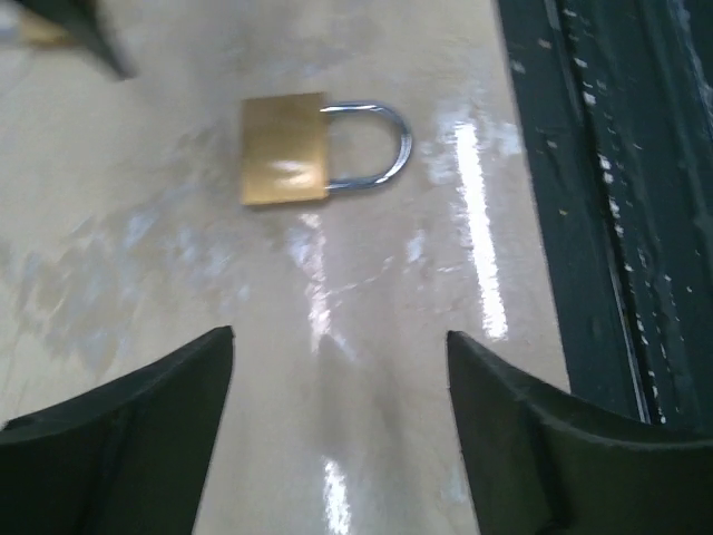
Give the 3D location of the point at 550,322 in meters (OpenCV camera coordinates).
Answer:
(0.104, 0.029, 0.239)

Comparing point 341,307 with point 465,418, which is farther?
point 341,307

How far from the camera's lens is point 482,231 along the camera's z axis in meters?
0.251

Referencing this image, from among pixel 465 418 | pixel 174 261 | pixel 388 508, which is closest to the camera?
pixel 465 418

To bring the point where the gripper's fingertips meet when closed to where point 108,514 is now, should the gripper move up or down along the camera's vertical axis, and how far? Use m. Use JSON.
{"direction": "down", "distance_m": 0.018}

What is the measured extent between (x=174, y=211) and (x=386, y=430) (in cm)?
18.2

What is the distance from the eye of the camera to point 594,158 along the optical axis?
25.1cm

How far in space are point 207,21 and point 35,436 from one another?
11.78 inches

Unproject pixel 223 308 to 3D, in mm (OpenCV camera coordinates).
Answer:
(-82, 22, 255)

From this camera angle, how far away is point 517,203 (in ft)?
0.825

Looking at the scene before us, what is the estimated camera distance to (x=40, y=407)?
0.834 feet

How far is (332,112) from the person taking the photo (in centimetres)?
26.9

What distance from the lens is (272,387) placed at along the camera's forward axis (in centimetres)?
24.5

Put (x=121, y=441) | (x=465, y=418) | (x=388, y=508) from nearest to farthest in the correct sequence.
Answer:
(x=121, y=441) → (x=465, y=418) → (x=388, y=508)

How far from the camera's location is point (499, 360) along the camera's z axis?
0.114 meters

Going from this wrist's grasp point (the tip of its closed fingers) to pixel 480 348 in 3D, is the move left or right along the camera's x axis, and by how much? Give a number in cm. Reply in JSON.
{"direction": "right", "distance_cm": 4.2}

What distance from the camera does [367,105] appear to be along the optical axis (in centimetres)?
26.8

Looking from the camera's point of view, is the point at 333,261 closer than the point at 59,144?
Yes

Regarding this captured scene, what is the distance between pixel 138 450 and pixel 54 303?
0.761 ft

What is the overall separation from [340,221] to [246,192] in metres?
0.056

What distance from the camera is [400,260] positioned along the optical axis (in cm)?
25.2

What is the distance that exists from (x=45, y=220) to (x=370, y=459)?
25.0cm

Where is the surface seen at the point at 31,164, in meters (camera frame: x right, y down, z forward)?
(-0.217, -0.070, 0.281)

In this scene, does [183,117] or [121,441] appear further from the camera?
[183,117]

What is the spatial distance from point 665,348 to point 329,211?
0.199 metres

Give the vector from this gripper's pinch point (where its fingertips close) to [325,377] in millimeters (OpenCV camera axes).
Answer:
(-13, 35, 96)

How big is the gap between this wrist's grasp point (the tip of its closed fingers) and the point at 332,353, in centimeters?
10.1
